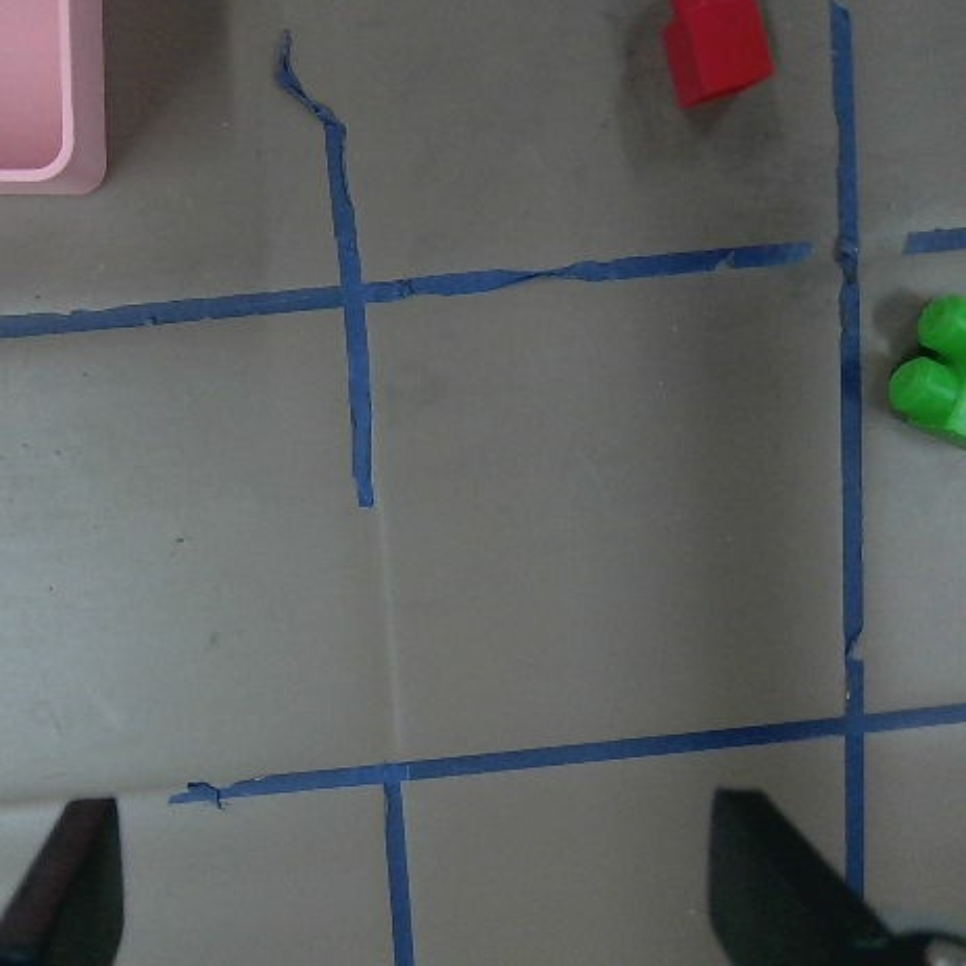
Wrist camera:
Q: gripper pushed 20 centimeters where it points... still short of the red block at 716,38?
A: yes
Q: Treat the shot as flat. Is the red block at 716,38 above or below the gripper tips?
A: above
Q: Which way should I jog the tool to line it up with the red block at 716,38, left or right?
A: right
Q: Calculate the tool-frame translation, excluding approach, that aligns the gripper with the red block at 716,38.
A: right by 15.1 centimeters / up by 21.8 centimeters
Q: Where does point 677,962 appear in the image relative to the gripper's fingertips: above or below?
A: below
